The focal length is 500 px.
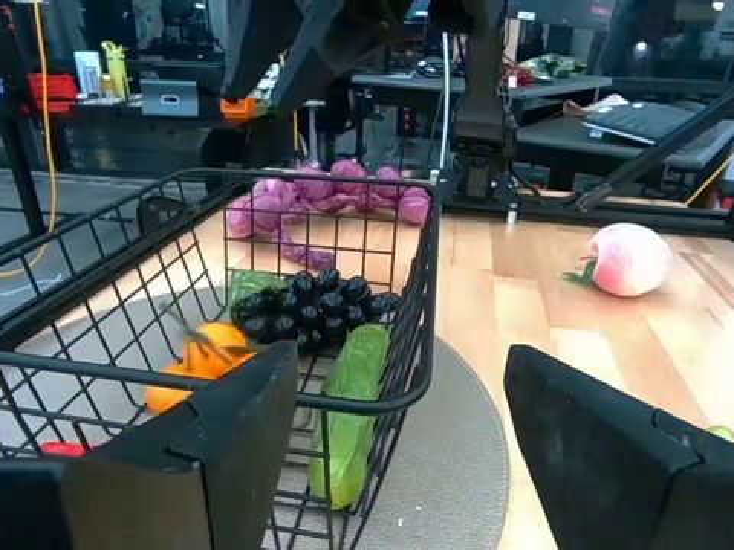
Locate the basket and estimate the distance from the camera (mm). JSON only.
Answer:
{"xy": [172, 330], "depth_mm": 446}

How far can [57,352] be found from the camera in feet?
1.316

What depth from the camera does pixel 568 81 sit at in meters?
1.609

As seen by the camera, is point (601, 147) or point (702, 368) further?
point (601, 147)

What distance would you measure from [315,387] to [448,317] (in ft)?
0.572

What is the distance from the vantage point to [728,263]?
645mm

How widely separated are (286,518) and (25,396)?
22.4 cm

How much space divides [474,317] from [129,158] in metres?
3.392

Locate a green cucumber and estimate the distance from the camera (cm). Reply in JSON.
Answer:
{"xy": [358, 364], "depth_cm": 34.5}

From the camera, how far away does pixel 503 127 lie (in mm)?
654

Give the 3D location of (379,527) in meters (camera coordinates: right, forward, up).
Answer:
(0.007, 0.267, -0.137)

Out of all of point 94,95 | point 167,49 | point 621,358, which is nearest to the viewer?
point 621,358

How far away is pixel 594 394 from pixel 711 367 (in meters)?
0.441

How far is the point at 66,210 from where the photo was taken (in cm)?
278.8

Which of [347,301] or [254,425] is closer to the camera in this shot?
[254,425]

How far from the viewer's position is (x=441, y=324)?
48.1 cm

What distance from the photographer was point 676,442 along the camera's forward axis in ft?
0.210

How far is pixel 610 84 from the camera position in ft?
5.635

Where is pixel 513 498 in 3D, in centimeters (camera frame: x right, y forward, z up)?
(8.5, 28.9, -13.1)
